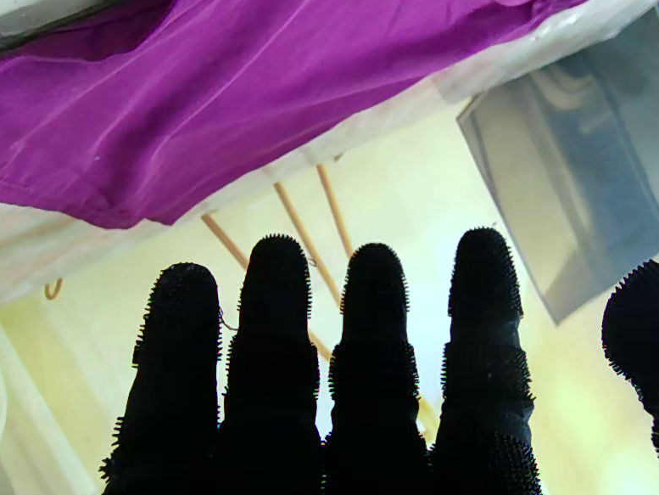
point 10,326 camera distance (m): 0.49
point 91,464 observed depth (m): 0.47
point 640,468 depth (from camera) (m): 0.69
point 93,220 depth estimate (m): 0.31
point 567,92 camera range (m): 0.78
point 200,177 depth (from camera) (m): 0.37
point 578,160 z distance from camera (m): 0.77
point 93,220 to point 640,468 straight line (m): 0.84
